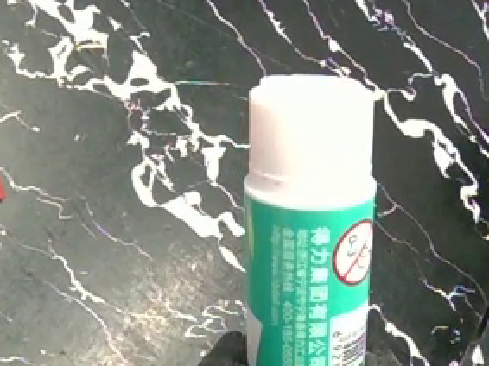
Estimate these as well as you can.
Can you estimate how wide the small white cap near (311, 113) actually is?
1.7 cm
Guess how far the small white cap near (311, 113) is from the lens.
9.9 cm
